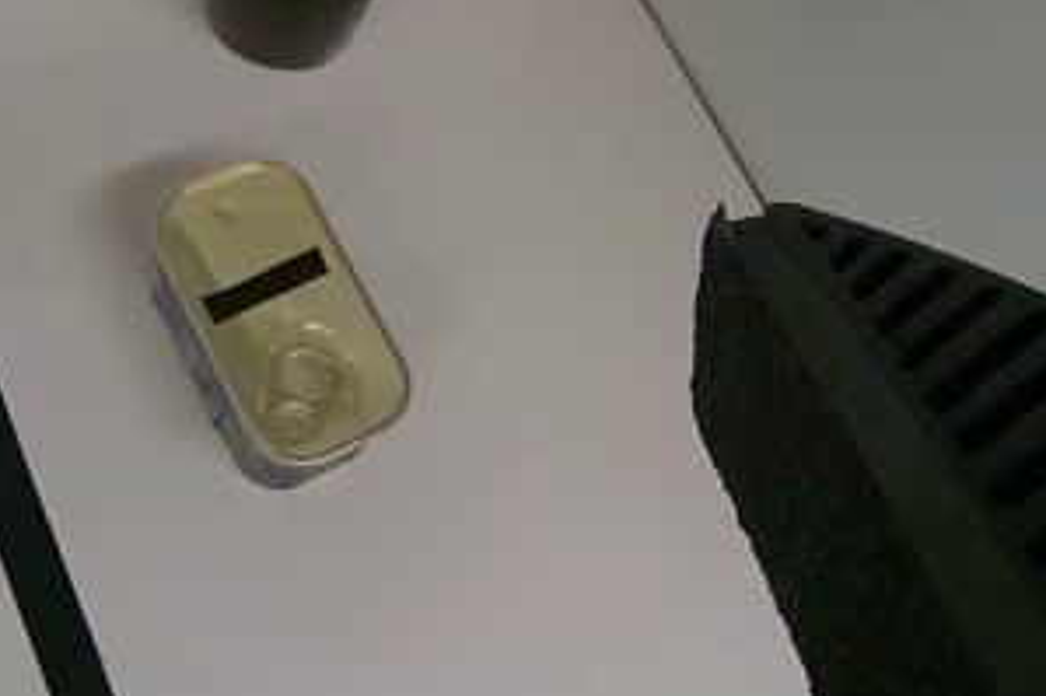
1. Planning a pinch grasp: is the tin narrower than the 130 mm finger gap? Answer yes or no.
yes
